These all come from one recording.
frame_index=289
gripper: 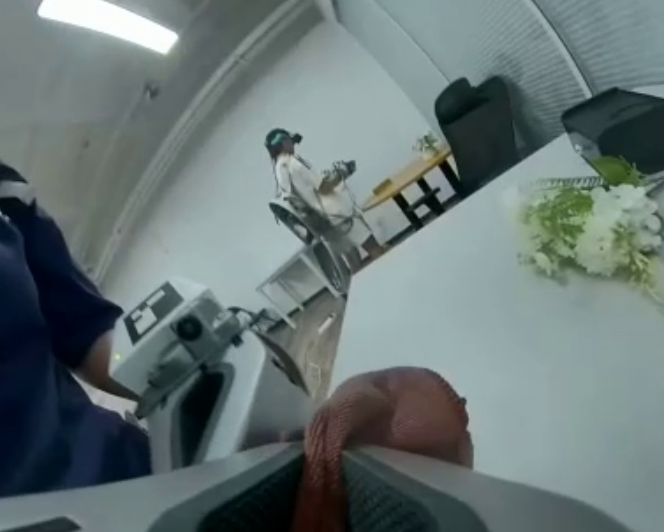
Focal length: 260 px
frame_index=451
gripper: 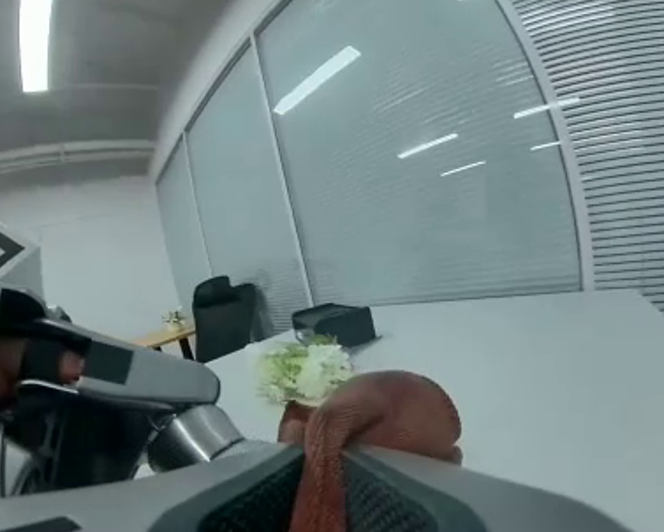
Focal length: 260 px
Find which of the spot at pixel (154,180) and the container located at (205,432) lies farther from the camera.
The spot at pixel (154,180).

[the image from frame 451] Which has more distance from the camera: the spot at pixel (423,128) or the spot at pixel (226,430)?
The spot at pixel (423,128).

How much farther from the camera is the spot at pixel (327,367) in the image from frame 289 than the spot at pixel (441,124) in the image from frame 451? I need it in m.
1.12 meters.

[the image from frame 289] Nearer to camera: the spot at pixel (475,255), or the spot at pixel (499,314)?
The spot at pixel (499,314).

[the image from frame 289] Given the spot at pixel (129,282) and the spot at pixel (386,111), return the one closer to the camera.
The spot at pixel (386,111).

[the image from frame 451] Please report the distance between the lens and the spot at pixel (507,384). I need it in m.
Roughly 0.28 meters.

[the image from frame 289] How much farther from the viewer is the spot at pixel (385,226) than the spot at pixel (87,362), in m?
Roughly 2.77 meters.

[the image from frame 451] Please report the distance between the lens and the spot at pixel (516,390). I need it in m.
Roughly 0.26 meters.

